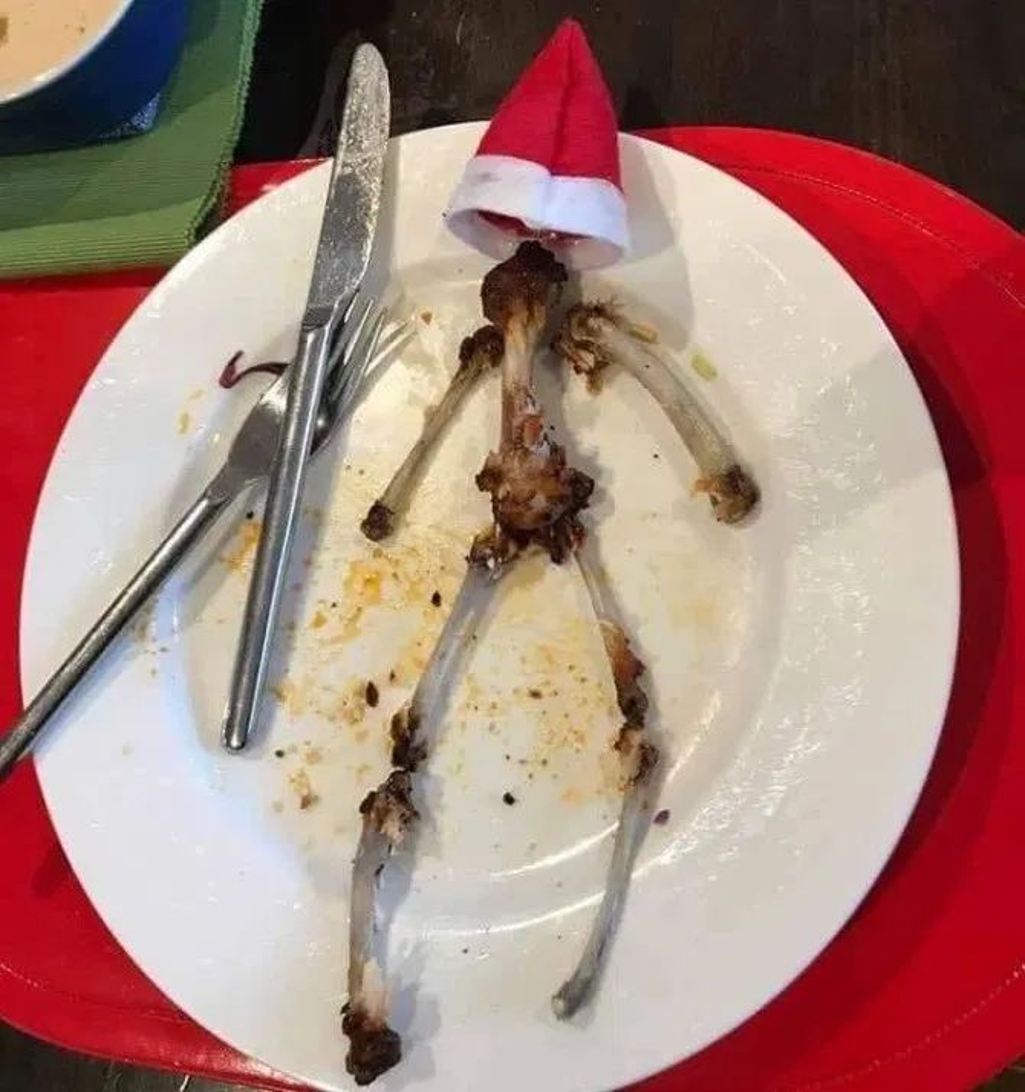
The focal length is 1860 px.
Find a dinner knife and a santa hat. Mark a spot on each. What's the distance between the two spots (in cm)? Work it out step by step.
Dinner knife: at (308, 369), depth: about 56.0 cm
Santa hat: at (548, 162), depth: about 52.8 cm
Offset across the image: about 9.1 cm
Depth offset = 56.0 - 52.8 = 3.2 cm
Straight-line distance = sqrt(offset across the image^2 + depth offset^2) = sqrt(9.1^2 + 3.2^2) = 9.6 cm
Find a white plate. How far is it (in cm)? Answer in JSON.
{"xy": [695, 592], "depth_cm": 54.9}
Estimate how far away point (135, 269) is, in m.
0.614
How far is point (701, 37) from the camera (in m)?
0.641
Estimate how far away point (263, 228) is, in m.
0.577
